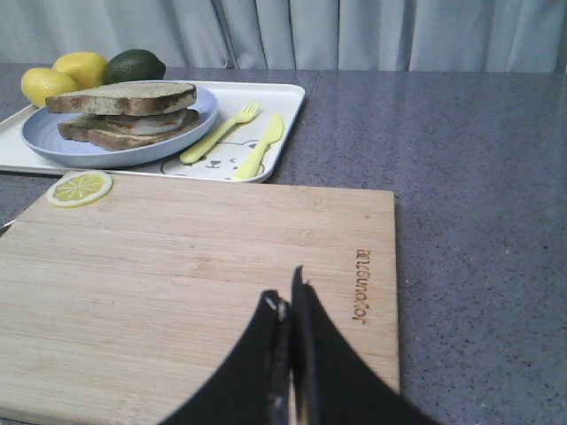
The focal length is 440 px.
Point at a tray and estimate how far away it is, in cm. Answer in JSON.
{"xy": [278, 97], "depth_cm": 61.6}
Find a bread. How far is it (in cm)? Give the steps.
Pixel: (136, 97)
Edges: (46, 102), (195, 96)
Apparent span = sqrt((195 - 46)**2 + (102 - 96)**2) = 149 px
Actual span ~ 16.4 cm
Distance = focal length * actual span / apparent span = 440 * 16.4 / 149 = 48.4 cm
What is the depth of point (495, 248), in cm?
35.1
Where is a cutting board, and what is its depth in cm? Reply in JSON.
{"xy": [130, 289], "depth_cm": 31.1}
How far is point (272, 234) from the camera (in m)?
0.353
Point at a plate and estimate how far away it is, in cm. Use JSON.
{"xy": [40, 133], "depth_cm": 51.3}
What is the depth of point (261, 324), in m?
0.093
